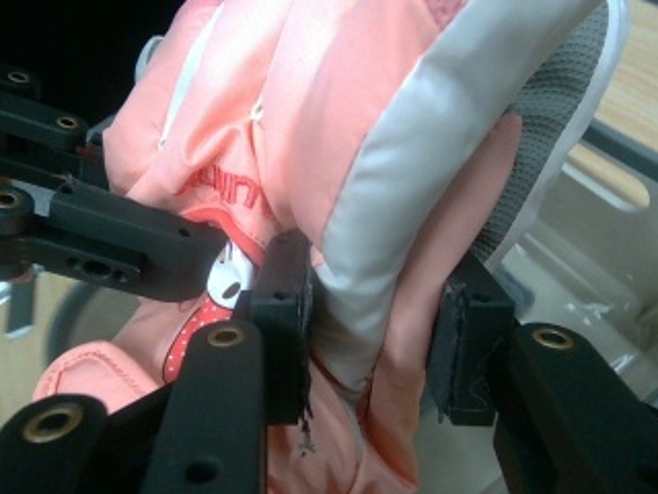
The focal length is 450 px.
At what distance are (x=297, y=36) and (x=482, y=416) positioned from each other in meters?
0.078

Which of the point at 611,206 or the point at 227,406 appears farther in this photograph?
the point at 611,206

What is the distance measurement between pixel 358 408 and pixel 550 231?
0.214 m

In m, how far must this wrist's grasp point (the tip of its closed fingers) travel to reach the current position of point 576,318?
0.185

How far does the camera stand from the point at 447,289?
0.083 metres

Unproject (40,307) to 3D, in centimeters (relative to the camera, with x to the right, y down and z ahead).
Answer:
(-21.6, 4.5, 32.6)

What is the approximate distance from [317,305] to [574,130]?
6.5 centimetres

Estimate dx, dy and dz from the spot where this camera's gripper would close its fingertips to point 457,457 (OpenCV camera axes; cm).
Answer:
(5.8, 9.9, 11.2)

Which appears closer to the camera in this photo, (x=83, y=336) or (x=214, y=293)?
(x=214, y=293)

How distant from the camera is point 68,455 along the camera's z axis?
4.8 centimetres

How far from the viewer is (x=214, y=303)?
0.096 m

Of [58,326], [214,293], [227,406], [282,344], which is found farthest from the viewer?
[58,326]

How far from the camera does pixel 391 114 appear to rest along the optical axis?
6.3 cm

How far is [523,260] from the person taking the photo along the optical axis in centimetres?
26.4

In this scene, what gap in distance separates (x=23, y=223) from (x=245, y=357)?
0.067 metres

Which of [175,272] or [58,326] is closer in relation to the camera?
[175,272]

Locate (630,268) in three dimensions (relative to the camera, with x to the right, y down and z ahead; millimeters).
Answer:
(153, 11, 230)

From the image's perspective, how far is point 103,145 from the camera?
125mm

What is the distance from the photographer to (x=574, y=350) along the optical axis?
0.068 meters

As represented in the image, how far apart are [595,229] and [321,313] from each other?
20.6 centimetres

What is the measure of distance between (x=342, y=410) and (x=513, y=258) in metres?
0.208

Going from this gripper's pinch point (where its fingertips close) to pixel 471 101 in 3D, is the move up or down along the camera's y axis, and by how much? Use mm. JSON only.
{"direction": "up", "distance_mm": 27}

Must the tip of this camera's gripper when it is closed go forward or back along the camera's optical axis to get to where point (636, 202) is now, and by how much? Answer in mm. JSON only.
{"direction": "forward", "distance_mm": 91}

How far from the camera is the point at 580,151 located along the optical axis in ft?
0.694

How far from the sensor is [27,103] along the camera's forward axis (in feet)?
0.402

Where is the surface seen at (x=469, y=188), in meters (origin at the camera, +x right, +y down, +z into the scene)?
(0.025, -0.011, 0.081)

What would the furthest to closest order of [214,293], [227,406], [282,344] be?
1. [214,293]
2. [282,344]
3. [227,406]
